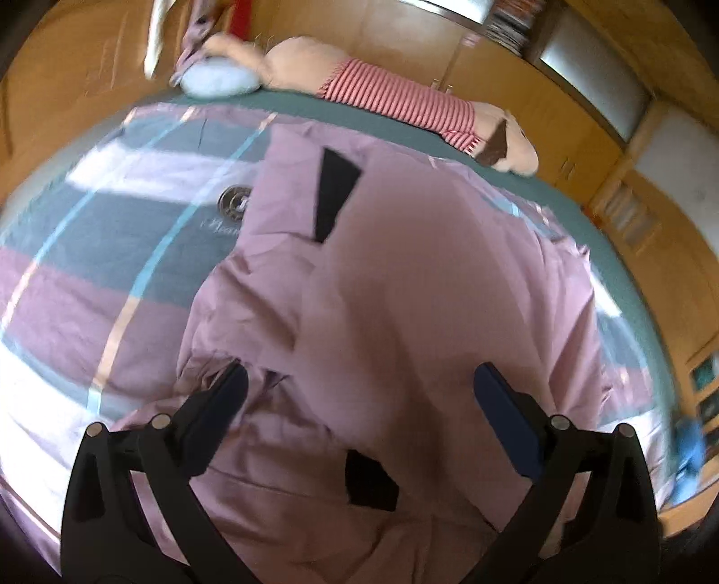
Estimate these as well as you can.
In the real scene, the spot at pixel (271, 436) and the spot at pixel (248, 169) are separated by 38 centimetres, point to point.
In the real scene, the spot at pixel (289, 135) and the spot at pixel (265, 383) are separated by 26 centimetres, point to point.
In the real scene, the spot at pixel (465, 453) and the spot at pixel (398, 111) are separated by 92 centimetres, point to point.
As far as I can tell, the spot at pixel (415, 109) is 75 centimetres from the camera.
In the comparison between the spot at pixel (465, 453) and the spot at pixel (271, 436), the closer to the camera is the spot at pixel (465, 453).
The distance from the camera to the spot at pixel (248, 169) is 38 centimetres.
